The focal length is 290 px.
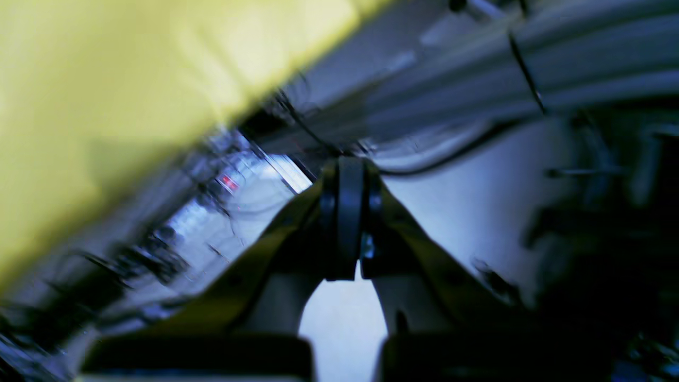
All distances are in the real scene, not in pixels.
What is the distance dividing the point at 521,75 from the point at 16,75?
0.955 ft

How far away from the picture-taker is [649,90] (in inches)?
5.80

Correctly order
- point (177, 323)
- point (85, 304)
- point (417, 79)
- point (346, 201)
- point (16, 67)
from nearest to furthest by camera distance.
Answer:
point (177, 323), point (346, 201), point (16, 67), point (417, 79), point (85, 304)

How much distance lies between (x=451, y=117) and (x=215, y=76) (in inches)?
7.44

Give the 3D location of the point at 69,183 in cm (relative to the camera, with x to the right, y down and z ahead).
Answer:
(-15.8, -0.6, 16.2)

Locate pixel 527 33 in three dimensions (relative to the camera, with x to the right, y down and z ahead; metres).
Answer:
(0.108, -0.095, 0.170)

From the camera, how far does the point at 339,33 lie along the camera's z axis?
0.786 feet

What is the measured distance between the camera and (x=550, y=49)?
165 mm

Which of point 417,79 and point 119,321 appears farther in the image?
point 119,321

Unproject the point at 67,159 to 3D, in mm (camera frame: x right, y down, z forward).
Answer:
(-157, -19, 160)

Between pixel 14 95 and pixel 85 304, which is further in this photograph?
pixel 85 304

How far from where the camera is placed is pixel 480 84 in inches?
8.25

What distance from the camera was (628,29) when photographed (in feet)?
0.448

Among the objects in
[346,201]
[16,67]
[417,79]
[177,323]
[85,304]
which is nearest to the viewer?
[177,323]

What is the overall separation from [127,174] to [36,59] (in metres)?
0.073

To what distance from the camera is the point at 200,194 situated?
79.7 centimetres

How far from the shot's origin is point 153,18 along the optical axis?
0.178m

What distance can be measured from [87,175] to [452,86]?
25.3 centimetres

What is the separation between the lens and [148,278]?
0.760 m

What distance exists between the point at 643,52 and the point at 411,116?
166 mm

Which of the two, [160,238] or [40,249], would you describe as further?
[160,238]

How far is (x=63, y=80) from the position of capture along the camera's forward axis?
0.516 ft

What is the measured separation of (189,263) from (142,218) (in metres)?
0.167
